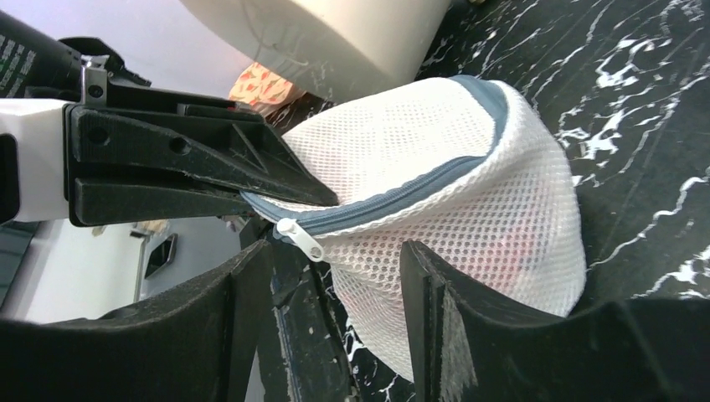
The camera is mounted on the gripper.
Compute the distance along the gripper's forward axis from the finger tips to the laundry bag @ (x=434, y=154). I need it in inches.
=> 2.6 in more.
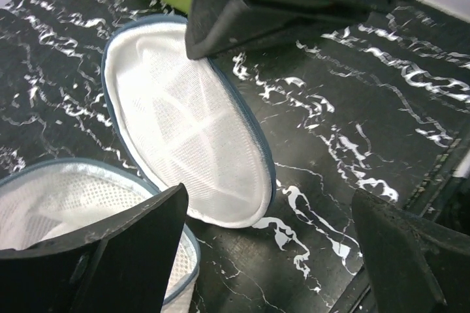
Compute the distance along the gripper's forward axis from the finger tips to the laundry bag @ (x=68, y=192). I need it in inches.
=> 2.4 in more.
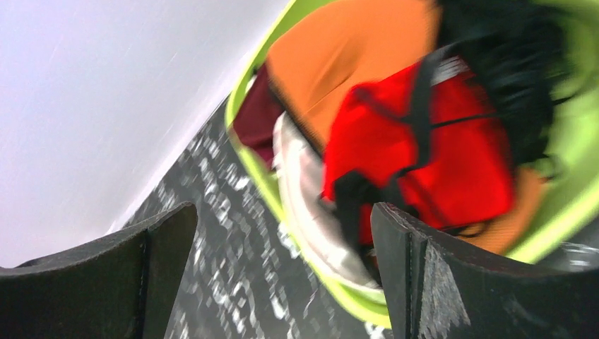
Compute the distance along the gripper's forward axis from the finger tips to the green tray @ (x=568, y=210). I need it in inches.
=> 0.4 in more.
